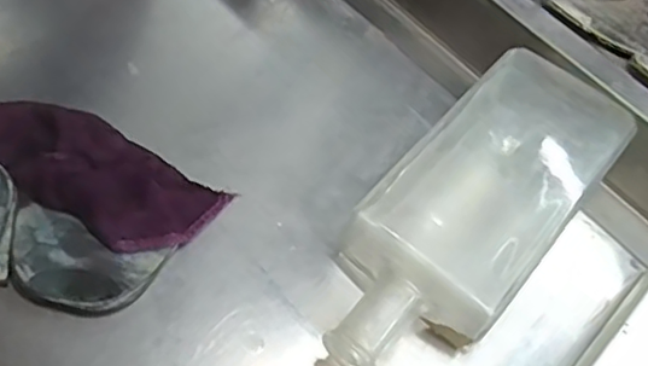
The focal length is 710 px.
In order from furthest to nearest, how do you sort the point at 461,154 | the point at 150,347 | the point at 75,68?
the point at 75,68, the point at 461,154, the point at 150,347

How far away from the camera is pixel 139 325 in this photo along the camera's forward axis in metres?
0.368

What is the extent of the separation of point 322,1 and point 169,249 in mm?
228

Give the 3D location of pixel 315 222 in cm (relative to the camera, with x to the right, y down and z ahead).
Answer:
(-0.5, 2.3, 42.0)

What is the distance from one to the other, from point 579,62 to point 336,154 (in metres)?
0.164

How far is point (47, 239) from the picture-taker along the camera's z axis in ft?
1.243

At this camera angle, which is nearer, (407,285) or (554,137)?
(407,285)

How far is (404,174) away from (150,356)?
166 millimetres

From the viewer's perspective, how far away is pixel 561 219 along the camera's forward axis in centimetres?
38.5

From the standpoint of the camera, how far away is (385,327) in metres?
0.353

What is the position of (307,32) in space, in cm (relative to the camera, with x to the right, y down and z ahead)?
(-1.2, -10.7, 50.1)

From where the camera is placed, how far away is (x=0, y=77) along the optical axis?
18.23 inches

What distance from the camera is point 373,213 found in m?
0.375

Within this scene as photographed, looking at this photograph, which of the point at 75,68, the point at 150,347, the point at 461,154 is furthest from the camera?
the point at 75,68

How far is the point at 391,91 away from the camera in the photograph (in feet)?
1.568

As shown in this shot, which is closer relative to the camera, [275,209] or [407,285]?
[407,285]

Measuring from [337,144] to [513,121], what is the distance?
0.108 m

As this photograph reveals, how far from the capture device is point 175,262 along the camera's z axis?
38.8 cm

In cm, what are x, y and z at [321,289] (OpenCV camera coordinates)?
(-0.2, 5.9, 39.6)

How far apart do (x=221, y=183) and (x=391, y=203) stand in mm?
107

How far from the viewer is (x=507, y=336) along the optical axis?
1.291ft

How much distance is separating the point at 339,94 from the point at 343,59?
30 mm
